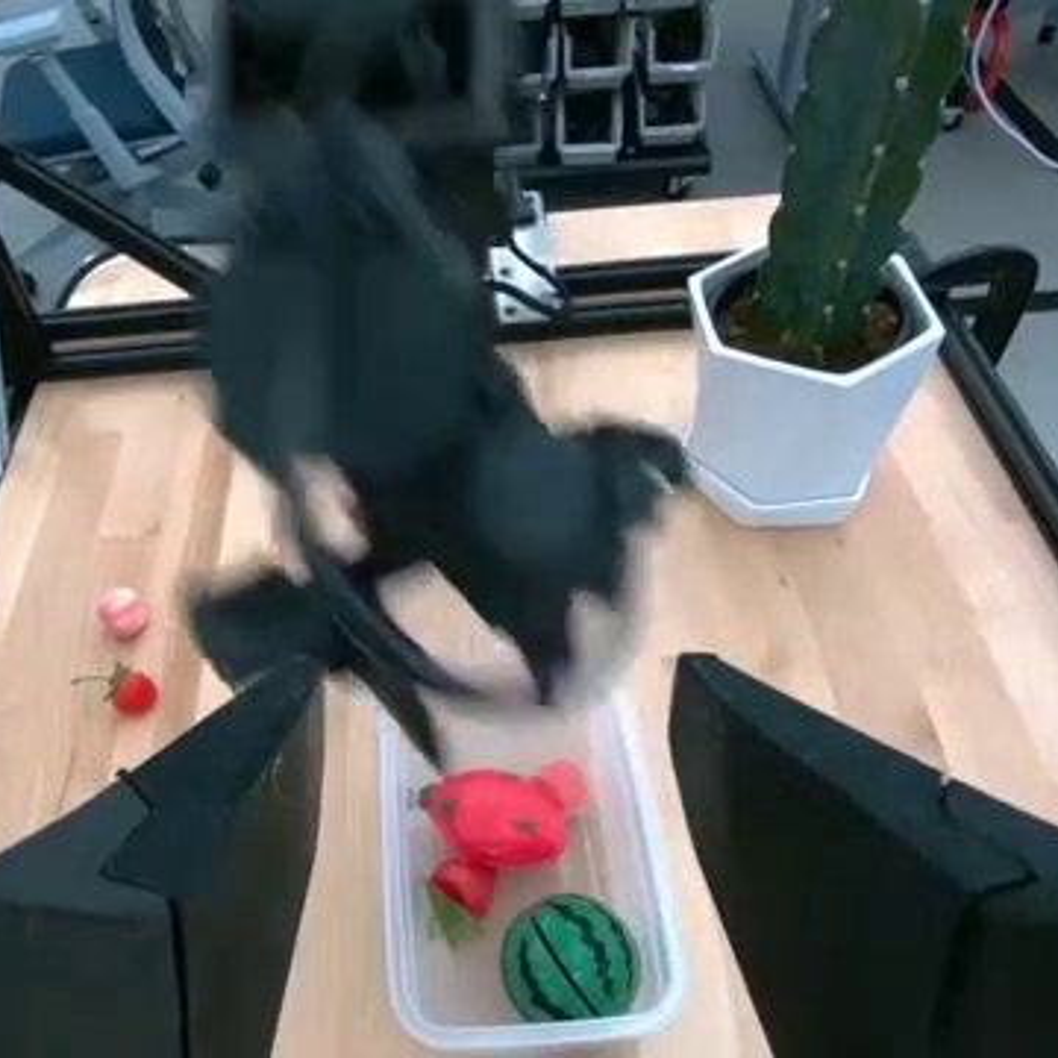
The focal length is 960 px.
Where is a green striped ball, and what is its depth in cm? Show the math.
Position in the image: (571, 959)
Opposite edges: (502, 962), (637, 951)
Span in pixels = sqrt((637 - 502)^2 + (962 - 951)^2) = 135 px
Actual span: about 5.9 cm
Distance from the camera = focal length * actual span / span in pixels = 960 * 5.9 / 135 = 42.0 cm
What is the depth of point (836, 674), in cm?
54.9
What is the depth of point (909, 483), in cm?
63.7
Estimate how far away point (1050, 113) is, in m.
2.523
